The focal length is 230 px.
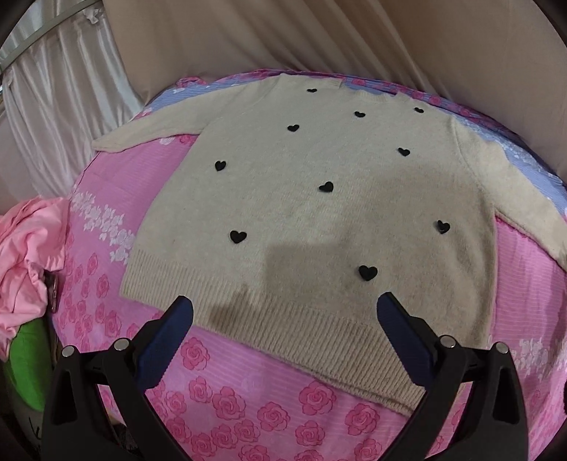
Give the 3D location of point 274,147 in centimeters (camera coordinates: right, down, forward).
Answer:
(-1.4, -13.0, 33.6)

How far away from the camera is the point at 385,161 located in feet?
0.983

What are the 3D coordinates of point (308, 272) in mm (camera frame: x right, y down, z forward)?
(27, 44, 238)

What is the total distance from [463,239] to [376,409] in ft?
0.755

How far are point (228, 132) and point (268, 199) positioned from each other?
6.87 inches

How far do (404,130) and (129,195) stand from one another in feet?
1.677

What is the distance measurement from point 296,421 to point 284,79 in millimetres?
588

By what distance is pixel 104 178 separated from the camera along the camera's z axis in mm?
396

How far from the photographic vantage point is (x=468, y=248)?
0.717 ft

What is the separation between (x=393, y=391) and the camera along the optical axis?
0.538 ft

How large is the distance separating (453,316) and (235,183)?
1.072 feet

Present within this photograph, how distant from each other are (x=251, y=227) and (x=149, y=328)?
0.660 feet

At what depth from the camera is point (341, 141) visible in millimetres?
327

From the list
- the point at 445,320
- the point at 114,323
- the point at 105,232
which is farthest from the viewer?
the point at 105,232

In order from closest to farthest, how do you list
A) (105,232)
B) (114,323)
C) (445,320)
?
(445,320)
(114,323)
(105,232)

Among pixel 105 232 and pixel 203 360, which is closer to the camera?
pixel 203 360

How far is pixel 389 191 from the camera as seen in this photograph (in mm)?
275

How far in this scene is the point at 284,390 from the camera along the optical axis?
0.189 m

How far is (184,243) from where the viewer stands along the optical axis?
27.0cm

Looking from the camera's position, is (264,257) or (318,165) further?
(318,165)

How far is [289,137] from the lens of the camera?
34.3 centimetres

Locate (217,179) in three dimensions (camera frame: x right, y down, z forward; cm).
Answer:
(-9.7, -7.4, 31.6)
